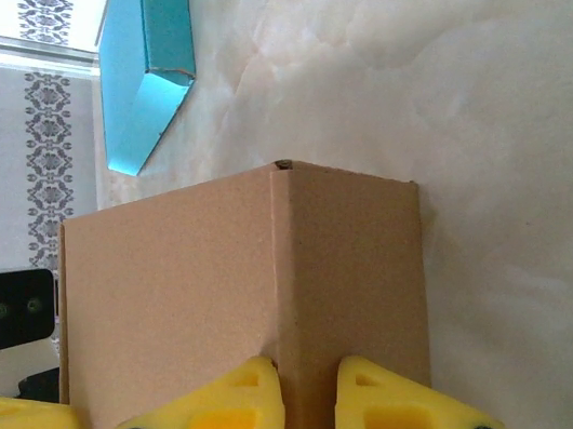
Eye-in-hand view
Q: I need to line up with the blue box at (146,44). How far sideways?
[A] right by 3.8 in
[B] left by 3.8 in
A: B
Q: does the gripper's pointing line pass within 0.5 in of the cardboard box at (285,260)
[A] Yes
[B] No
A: B
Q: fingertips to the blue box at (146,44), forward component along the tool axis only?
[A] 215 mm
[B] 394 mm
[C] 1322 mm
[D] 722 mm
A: A
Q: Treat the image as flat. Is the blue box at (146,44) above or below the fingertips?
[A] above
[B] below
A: A
